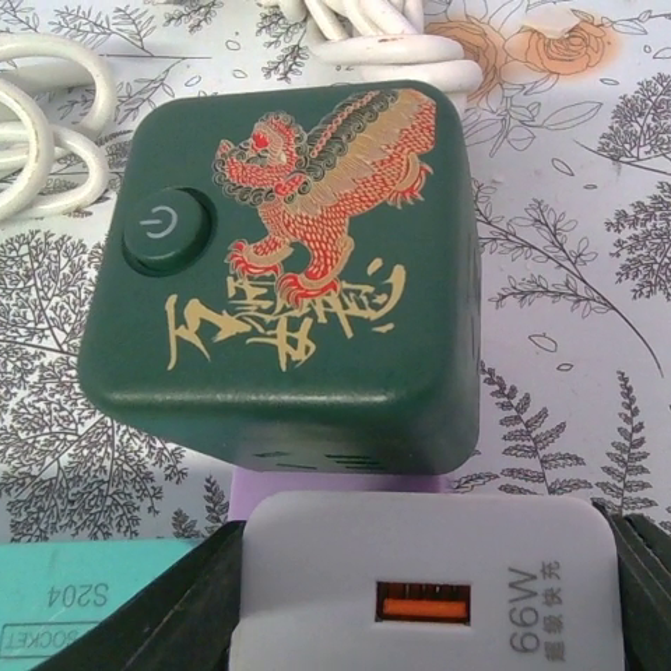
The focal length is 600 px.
Prompt: If the plug located at 401,580 were moved to exactly where the teal power strip located at 35,590 is, would it look bigger in the photo?
Response: no

Prompt: If a horizontal line swept up the image from its bottom edge, which would it touch first, the teal power strip located at 35,590 or the dark green cube located at 278,350?
Response: the teal power strip

Prompt: From the camera's view, is the claim 'the teal power strip located at 35,590 is not right of the plug located at 401,580' mistaken?
Response: no

Prompt: Turn this picture upside down. Is the teal power strip located at 35,590 then on the left or right of the plug located at 401,580?
Response: right

Prompt: Which of the teal power strip located at 35,590 or the dark green cube located at 278,350 could a straight wire from the camera reach using the shorter length?
Response: the dark green cube

